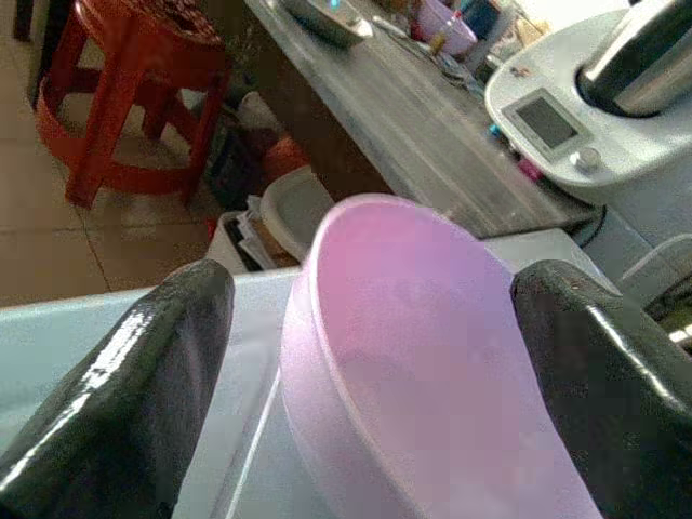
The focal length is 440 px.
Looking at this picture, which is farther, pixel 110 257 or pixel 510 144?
pixel 110 257

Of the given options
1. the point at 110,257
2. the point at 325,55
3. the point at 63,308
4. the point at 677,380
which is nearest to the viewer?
the point at 677,380

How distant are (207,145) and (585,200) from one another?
82.9 centimetres

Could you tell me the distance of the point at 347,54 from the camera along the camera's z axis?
531mm

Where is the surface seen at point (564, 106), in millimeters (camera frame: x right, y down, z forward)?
(360, -237, 706)

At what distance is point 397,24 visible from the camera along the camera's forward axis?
2.960 feet

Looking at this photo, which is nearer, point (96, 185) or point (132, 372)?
point (132, 372)

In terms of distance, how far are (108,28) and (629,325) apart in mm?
1003

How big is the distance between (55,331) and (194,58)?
0.90 m

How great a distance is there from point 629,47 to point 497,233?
429 mm

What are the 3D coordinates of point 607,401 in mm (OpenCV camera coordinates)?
(43, 24, 70)

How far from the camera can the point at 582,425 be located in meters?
0.08

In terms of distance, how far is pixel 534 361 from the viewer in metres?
0.09

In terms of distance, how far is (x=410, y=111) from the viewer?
52.4 cm

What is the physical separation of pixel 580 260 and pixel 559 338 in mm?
547

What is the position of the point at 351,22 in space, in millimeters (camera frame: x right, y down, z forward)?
(10, -296, 559)

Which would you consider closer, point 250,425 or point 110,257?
point 250,425

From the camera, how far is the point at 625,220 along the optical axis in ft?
2.78

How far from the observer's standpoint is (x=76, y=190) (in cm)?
101.0

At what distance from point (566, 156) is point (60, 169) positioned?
1.11 meters

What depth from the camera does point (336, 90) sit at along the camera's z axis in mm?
434

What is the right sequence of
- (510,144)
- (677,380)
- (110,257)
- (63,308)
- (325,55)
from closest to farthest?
(677,380)
(63,308)
(325,55)
(510,144)
(110,257)

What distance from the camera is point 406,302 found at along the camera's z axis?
0.20 metres
